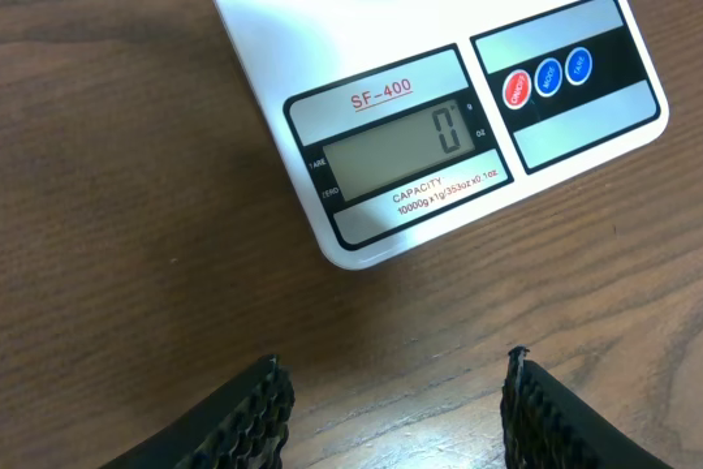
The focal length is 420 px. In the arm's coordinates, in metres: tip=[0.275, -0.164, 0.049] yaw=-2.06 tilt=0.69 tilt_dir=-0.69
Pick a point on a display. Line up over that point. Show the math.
Display: at (399, 149)
Spot straight below the gripper: (372, 363)
Error right in the image ≈ 0.005 m
Error up in the image ≈ 0.073 m
Image right, in the arm's axes = (cos(yaw), sin(yaw)) = (cos(-2.06), sin(-2.06)) = (-0.470, -0.883)
Image up, in the arm's axes = (-sin(yaw), cos(yaw)) = (0.883, -0.470)
Move = error right × image right + error up × image up = 0.005 × (-0.470, -0.883) + 0.073 × (0.883, -0.470) = (0.062, -0.039) m
Goal = tip + move = (0.275, -0.164) + (0.062, -0.039) = (0.337, -0.203) m
Length of the move = √(0.062² + (-0.039)²) = 0.073 m
Lined up to begin with (within 0.02 m)? 0.073 ≥ 0.02, so no
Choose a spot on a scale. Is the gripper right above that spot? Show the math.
Scale: at (444, 103)
Spot straight below the gripper: (372, 363)
Error right in the image ≈ 0.022 m
Error up in the image ≈ 0.091 m
Image right, in the arm's axes = (cos(yaw), sin(yaw)) = (cos(-2.06), sin(-2.06)) = (-0.470, -0.883)
Image up, in the arm's axes = (-sin(yaw), cos(yaw)) = (0.883, -0.470)
Move = error right × image right + error up × image up = 0.022 × (-0.470, -0.883) + 0.091 × (0.883, -0.470) = (0.070, -0.062) m
Goal = tip + move = (0.275, -0.164) + (0.070, -0.062) = (0.345, -0.226) m
Length of the move = √(0.070² + (-0.062)²) = 0.094 m
Lined up (within 0.02 m)? 0.094 ≥ 0.02, so no
